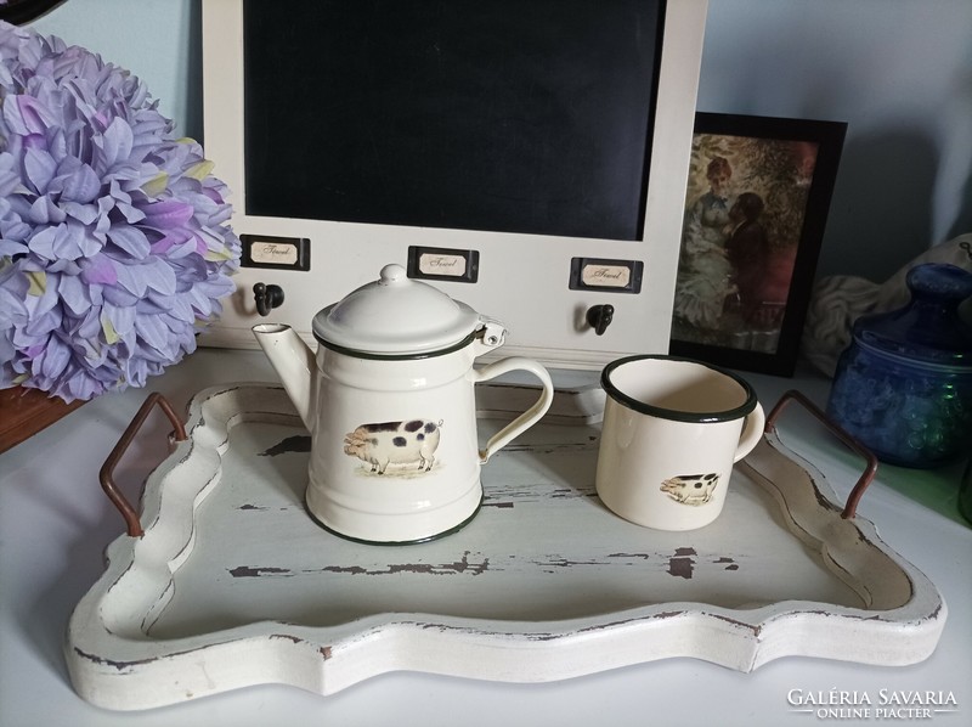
the enamel coffee pot camera range:
23.2 inches.
length (the framed picture):
6.8 inches.
the enamel mug width estimate:
3.5 inches.
the enamel coffee pot width estimate:
5.4 inches.
the white wooden tray len:
15.9 inches.
the white wooden tray or the framed picture farther away:
The framed picture.
